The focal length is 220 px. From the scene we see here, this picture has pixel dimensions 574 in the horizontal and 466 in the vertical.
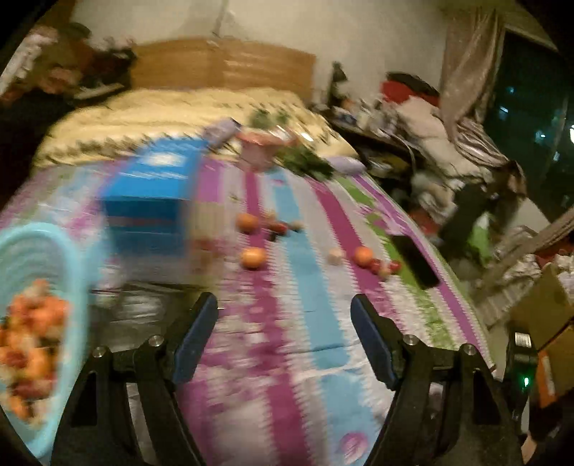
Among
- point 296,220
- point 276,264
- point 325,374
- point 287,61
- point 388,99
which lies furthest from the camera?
point 388,99

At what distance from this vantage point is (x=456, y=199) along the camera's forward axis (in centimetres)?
102.3

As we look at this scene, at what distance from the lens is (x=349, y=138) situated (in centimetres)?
113.3

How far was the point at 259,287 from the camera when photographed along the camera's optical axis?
1.083ft

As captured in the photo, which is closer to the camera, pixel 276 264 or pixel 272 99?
pixel 276 264

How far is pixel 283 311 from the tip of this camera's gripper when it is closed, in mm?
189

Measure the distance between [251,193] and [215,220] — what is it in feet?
0.55

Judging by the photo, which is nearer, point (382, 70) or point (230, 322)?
point (230, 322)

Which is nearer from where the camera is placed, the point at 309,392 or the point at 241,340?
the point at 309,392

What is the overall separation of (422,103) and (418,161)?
1.743 ft

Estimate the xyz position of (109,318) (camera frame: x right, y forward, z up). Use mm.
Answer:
(-160, 143, -72)

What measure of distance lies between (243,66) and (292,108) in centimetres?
61.9

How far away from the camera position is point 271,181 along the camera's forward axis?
605mm

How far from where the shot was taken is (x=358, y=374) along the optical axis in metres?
0.25

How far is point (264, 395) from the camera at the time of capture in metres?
0.21

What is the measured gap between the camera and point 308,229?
1.549 ft

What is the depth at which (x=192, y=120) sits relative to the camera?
2.426ft

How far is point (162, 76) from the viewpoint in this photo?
3.568 ft

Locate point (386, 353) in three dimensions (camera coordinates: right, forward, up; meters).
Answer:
(0.037, 0.067, -0.042)

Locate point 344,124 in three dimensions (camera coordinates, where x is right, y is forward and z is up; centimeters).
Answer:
(33.5, 112.9, 66.5)

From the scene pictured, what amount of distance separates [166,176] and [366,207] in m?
0.53

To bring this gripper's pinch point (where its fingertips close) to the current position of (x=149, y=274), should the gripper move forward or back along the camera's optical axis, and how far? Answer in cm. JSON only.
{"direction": "forward", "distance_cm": 5.5}

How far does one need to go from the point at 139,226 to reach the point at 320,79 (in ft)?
6.01

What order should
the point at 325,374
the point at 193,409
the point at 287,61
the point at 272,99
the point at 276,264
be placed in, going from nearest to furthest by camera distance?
the point at 193,409 < the point at 325,374 < the point at 276,264 < the point at 272,99 < the point at 287,61

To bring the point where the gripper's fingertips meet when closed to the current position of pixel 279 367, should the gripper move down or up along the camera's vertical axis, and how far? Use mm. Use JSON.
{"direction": "down", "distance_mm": 125}

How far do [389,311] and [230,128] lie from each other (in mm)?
683

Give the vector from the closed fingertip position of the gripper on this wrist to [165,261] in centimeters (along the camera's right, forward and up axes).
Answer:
(-11.1, 5.0, 1.5)
